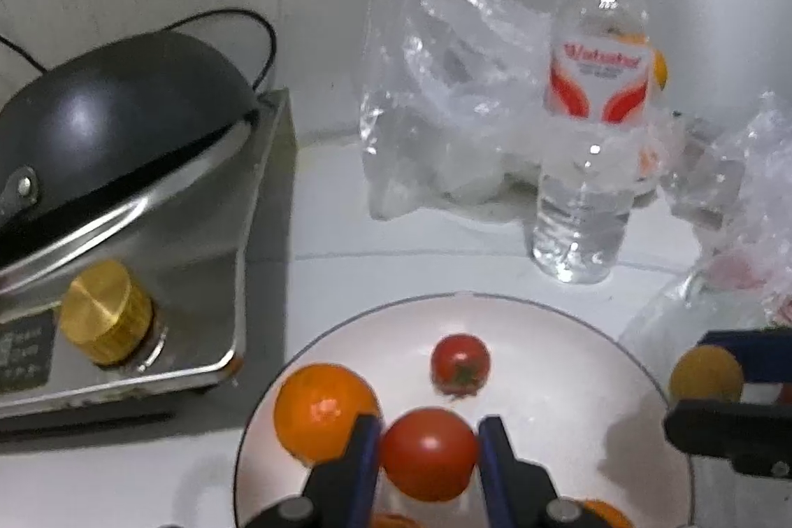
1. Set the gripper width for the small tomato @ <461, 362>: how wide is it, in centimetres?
2.8 centimetres
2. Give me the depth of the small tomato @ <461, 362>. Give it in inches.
7.4 inches
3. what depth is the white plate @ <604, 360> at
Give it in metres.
0.187 metres
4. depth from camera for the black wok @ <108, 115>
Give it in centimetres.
20.7 centimetres
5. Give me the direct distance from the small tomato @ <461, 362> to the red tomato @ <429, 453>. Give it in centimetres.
8.2 centimetres
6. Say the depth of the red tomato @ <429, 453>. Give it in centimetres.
10.9 centimetres
